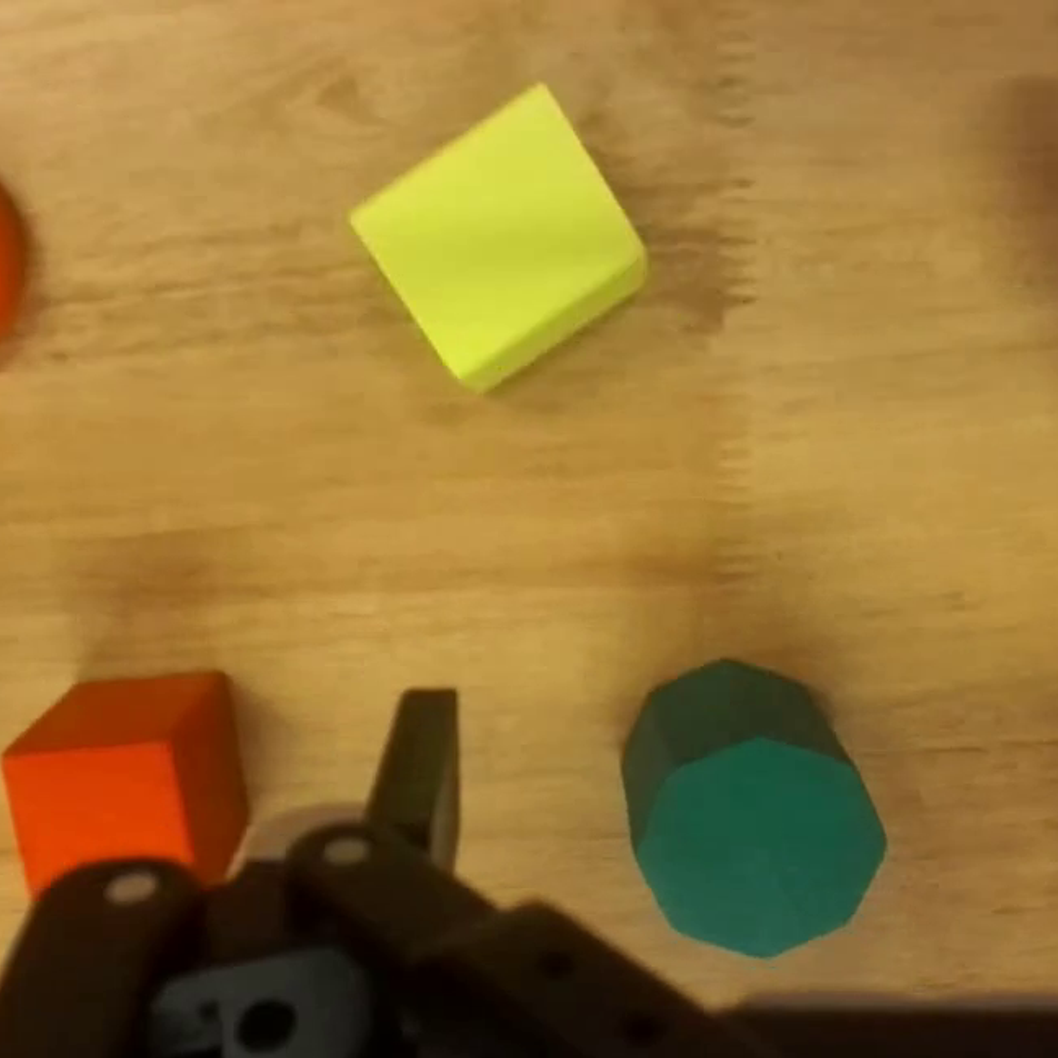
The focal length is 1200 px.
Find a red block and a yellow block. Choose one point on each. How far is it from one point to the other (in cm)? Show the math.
Red block: pixel (105, 807), depth ≈ 18.8 cm
Yellow block: pixel (500, 237), depth ≈ 17.3 cm
Offset across the image ≈ 10.6 cm
Depth offset = 18.8 - 17.3 = 1.5 cm
Distance = √(offset across the image² + depth offset²) = √(10.6² + 1.5²) = 10.7 cm
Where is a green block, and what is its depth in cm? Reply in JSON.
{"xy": [760, 841], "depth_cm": 18.6}
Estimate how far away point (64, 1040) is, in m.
0.089
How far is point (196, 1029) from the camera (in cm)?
10.8
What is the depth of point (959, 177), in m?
0.200
